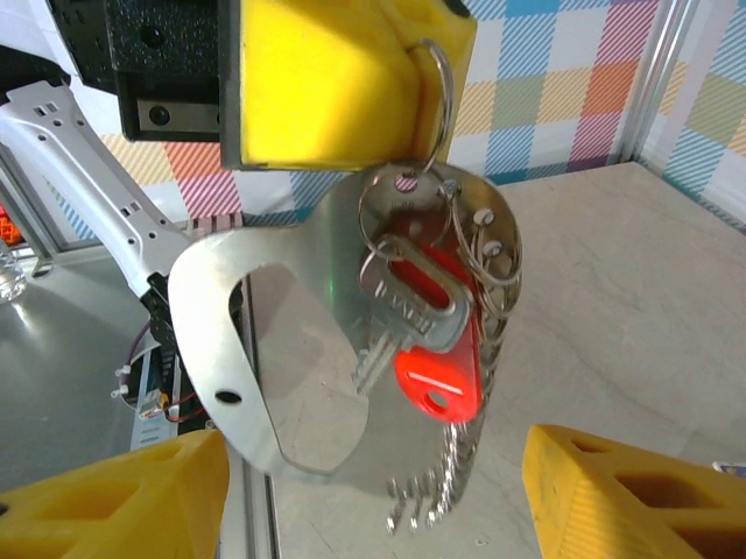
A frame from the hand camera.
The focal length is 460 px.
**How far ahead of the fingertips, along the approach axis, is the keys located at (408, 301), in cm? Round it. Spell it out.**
One centimetre

